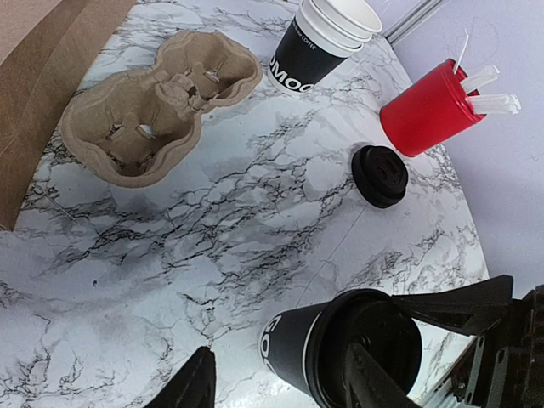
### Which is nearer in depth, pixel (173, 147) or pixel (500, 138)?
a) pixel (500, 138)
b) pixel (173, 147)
b) pixel (173, 147)

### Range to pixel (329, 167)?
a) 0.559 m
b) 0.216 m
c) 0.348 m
c) 0.348 m

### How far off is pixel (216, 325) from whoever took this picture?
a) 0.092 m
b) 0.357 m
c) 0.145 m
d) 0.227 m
d) 0.227 m

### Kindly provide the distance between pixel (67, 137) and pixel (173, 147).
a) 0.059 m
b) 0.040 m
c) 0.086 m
c) 0.086 m

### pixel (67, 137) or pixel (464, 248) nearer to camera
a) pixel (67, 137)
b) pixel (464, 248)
a) pixel (67, 137)

